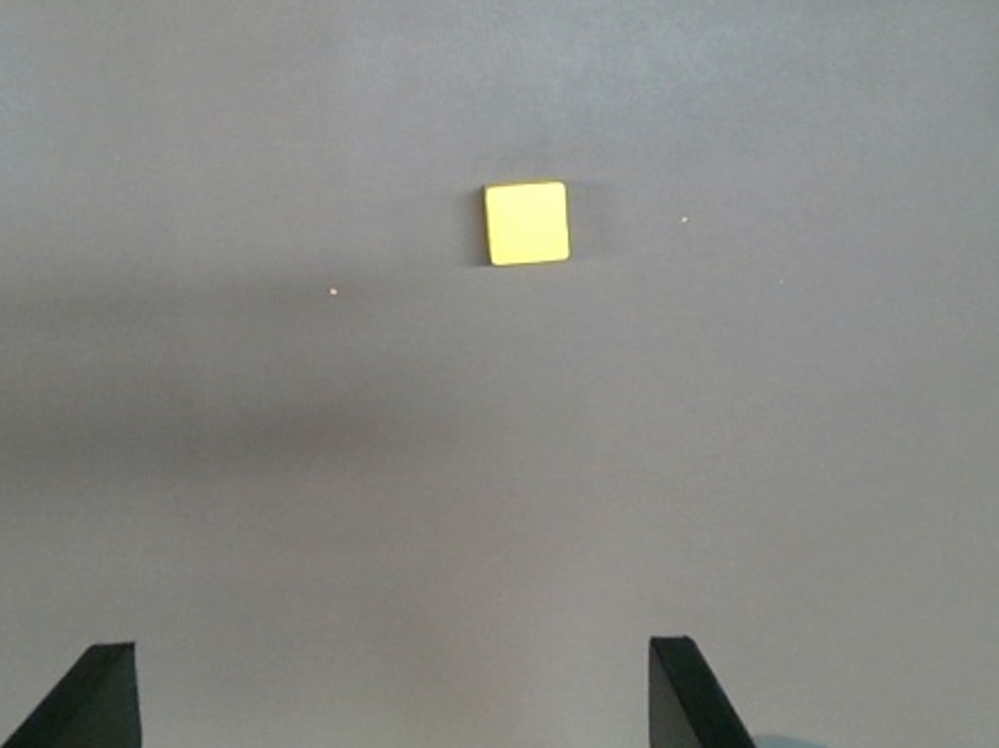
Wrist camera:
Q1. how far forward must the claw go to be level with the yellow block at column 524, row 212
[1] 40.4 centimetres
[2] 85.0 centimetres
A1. 1

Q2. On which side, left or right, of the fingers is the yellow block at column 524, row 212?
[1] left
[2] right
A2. 2

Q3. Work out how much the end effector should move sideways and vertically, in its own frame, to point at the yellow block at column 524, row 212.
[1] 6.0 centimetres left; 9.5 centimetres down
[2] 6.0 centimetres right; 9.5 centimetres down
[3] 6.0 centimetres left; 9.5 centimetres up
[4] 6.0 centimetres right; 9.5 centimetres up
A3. 4

